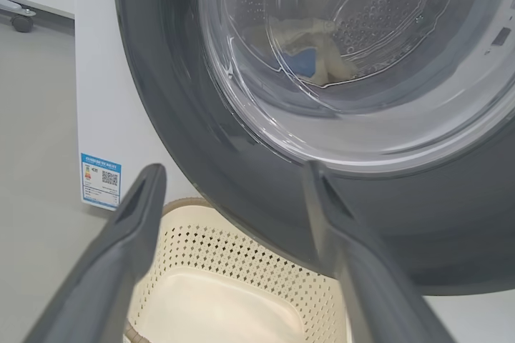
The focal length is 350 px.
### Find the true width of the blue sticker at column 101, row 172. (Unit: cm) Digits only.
5.7

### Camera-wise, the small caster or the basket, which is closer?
basket

